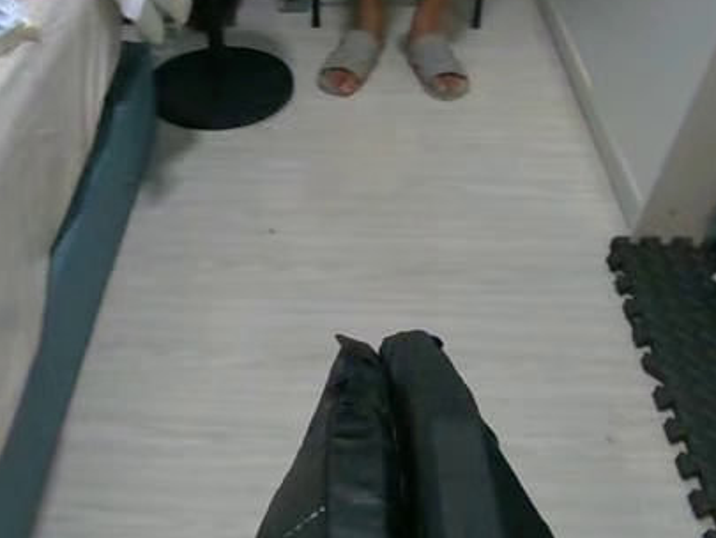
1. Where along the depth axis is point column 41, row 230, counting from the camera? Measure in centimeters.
87.8 cm.
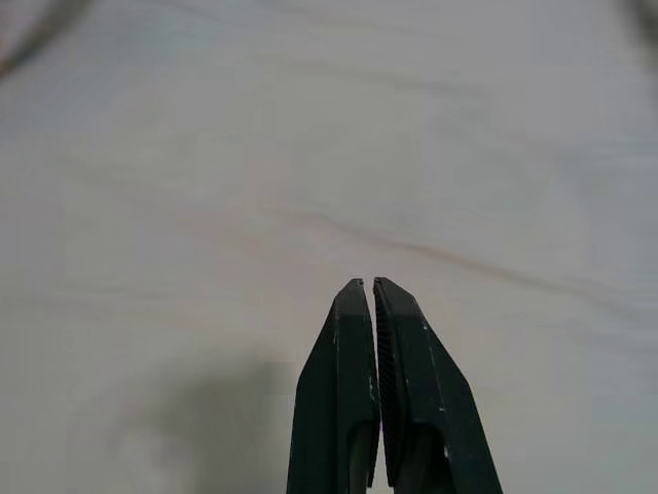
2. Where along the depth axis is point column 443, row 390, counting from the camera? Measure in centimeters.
6.9 cm.
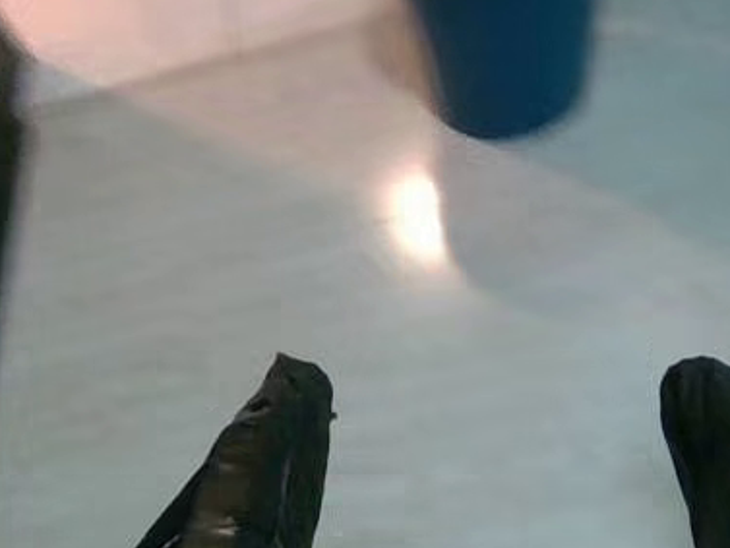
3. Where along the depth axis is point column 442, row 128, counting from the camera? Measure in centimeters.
104.8 cm.
